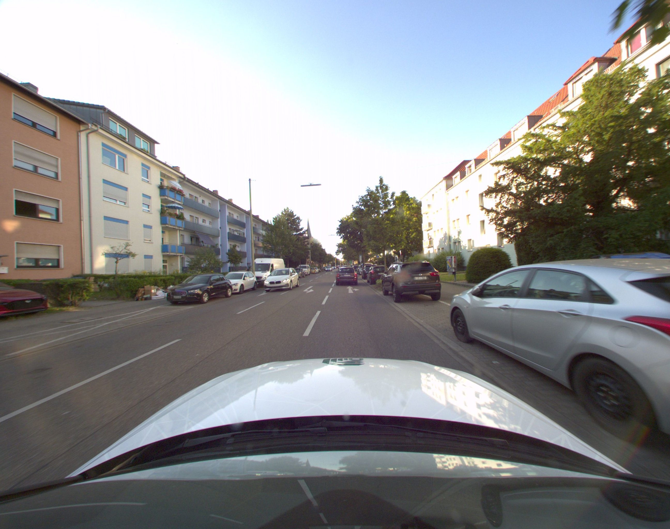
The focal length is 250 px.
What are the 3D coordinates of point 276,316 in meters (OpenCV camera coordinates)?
(-1.90, 1.61, 7.60)

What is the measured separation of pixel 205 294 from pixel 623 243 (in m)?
16.3

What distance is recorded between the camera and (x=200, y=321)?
7517mm

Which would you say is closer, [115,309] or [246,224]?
[115,309]

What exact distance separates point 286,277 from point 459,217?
23.3 meters

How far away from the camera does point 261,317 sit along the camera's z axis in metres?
7.58

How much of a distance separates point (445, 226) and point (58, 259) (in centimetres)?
3719

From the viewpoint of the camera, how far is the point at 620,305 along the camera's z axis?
2.13 metres

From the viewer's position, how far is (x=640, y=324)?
1.94m

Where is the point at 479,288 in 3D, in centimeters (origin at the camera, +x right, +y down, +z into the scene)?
(238, 43, 426)

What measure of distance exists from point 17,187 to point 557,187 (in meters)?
26.6

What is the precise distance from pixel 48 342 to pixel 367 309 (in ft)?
26.8

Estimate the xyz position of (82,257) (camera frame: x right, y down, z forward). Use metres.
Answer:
(-18.29, -0.41, 17.82)

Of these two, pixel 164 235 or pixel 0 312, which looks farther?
pixel 164 235

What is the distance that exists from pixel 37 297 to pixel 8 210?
983 cm

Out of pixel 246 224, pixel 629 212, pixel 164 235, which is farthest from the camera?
pixel 246 224

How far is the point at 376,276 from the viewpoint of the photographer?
19.4 m

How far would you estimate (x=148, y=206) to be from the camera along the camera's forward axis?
24.4 metres

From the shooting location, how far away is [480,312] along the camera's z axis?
13.3 ft

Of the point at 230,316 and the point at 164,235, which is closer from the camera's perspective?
the point at 230,316

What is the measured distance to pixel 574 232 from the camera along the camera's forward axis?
8549 millimetres

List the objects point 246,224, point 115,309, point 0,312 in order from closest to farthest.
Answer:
point 0,312, point 115,309, point 246,224

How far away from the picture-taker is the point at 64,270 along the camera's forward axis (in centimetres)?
1667
